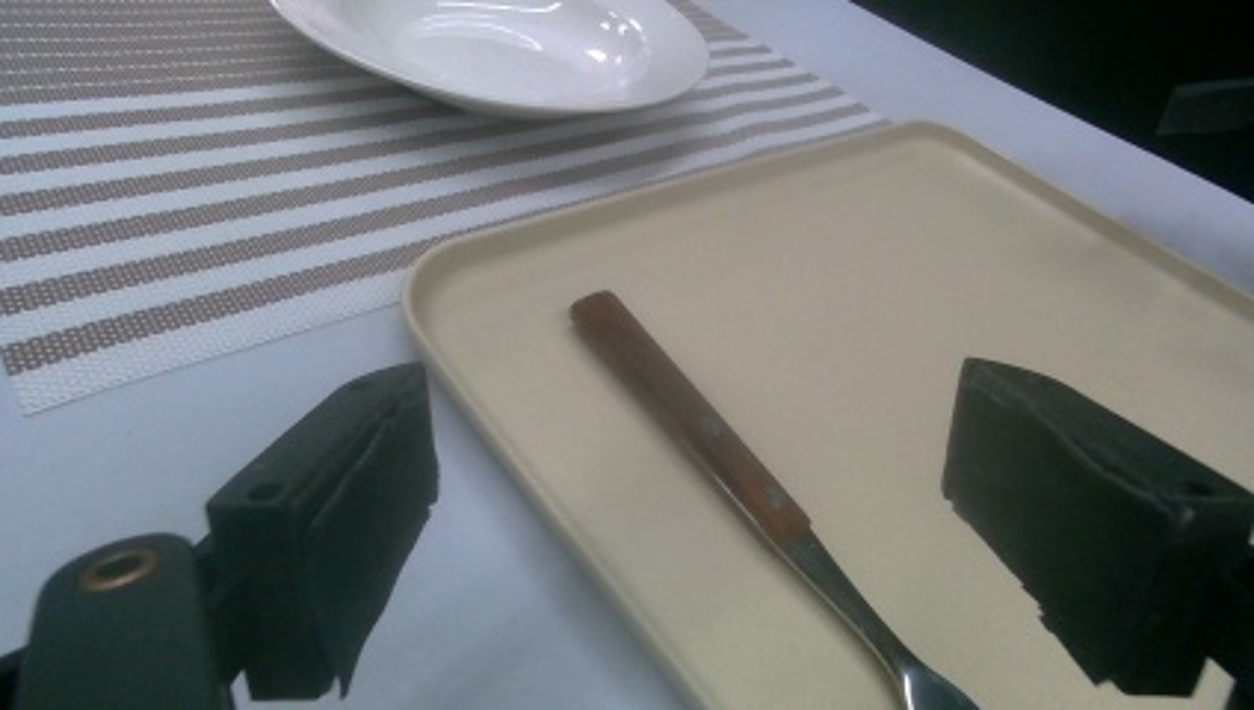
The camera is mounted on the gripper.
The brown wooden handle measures 1.4cm across.
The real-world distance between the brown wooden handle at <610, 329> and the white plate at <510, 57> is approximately 21.0cm.
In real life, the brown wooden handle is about 9.8cm long.
